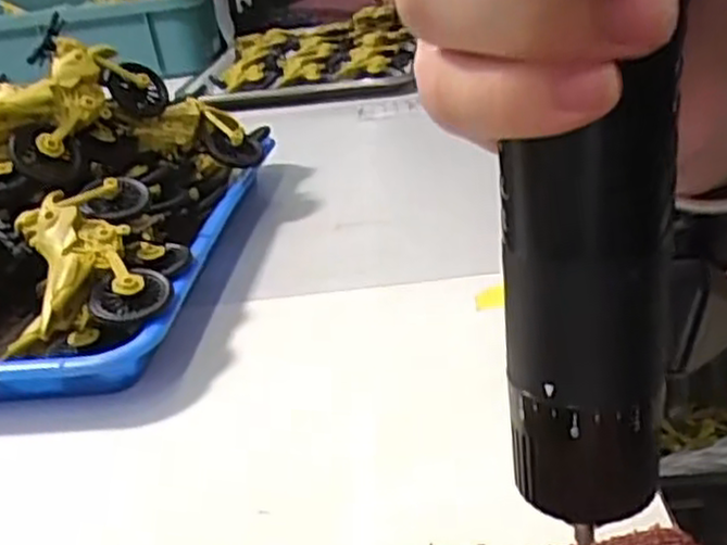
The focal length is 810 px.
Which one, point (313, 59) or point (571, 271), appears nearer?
point (571, 271)

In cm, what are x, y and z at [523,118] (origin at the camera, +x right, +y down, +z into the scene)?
(2.8, -2.7, 14.1)

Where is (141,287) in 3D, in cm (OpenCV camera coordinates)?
(-10.3, 0.7, 38.3)

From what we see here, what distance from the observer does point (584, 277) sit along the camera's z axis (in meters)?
0.156

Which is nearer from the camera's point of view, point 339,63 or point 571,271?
point 571,271

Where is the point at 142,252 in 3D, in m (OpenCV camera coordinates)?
(-0.112, -0.010, 0.421)

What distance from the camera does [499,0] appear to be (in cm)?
13.2

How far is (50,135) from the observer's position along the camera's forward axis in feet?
1.478

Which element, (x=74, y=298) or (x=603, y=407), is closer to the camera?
(x=603, y=407)

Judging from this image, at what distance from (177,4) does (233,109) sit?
8.60 inches

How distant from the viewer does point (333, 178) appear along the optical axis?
61.5 cm

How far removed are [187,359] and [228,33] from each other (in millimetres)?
732

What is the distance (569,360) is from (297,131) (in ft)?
2.017

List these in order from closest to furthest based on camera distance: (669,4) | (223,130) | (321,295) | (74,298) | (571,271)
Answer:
(669,4)
(571,271)
(74,298)
(321,295)
(223,130)

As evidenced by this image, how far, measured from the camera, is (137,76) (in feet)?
1.659

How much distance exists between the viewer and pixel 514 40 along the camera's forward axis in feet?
0.443

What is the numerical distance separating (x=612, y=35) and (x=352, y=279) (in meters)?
0.331

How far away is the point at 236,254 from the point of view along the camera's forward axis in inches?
19.58

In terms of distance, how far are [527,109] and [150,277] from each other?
28.6 cm

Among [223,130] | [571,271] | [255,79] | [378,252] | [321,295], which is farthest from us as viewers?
[255,79]

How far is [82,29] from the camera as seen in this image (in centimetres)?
94.1

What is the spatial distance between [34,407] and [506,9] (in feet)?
1.034

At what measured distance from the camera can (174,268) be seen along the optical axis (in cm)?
41.5
